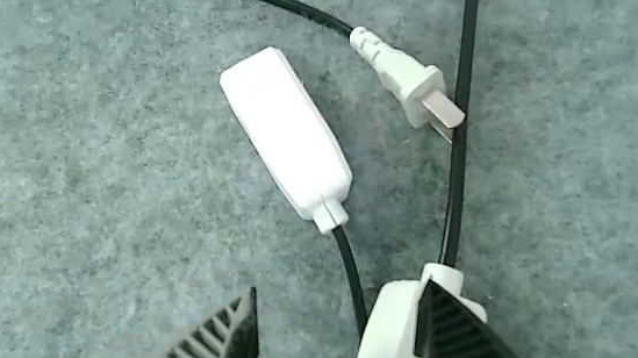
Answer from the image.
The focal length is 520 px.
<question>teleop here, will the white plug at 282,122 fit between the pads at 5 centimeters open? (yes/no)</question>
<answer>Yes</answer>
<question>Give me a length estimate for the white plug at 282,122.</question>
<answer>~5.7 centimeters</answer>
